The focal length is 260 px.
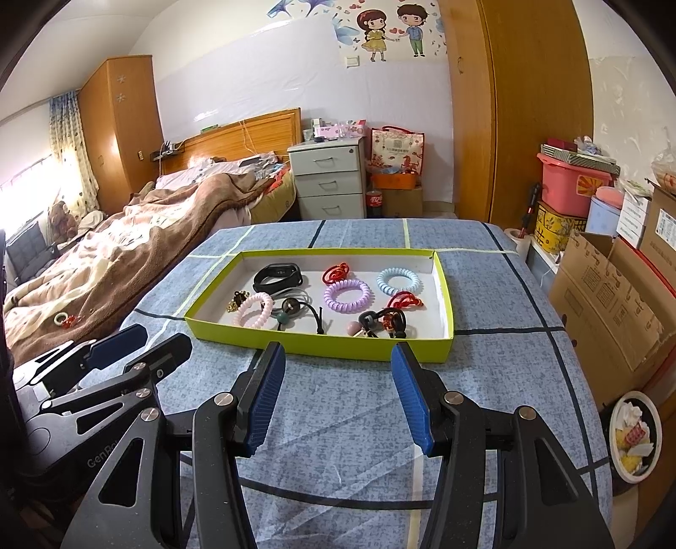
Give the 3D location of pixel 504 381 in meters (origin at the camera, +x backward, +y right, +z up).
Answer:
(-0.182, 0.148, -0.086)

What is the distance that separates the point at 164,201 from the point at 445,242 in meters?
1.610

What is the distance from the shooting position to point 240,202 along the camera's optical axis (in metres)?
1.030

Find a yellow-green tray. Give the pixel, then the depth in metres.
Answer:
[321,342], 0.222 metres

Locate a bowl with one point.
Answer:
(634, 435)

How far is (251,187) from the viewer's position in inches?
50.66

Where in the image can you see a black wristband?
(277, 277)

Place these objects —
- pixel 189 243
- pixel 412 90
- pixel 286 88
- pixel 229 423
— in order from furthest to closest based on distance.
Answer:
pixel 286 88 > pixel 412 90 > pixel 189 243 > pixel 229 423

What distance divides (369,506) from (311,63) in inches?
81.77

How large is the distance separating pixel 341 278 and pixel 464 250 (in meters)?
0.195

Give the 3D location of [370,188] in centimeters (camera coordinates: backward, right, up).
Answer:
(-157.6, 21.9, 60.5)

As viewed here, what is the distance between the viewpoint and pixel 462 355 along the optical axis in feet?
0.705

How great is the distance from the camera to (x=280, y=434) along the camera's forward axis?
0.576ft

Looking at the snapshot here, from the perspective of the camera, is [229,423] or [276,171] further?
[276,171]

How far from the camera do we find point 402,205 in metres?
1.617

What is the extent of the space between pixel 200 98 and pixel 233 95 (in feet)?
1.201

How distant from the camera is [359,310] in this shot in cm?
28.1

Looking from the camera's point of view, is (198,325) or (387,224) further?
(387,224)

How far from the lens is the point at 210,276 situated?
0.384 metres

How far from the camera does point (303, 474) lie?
14.7 centimetres
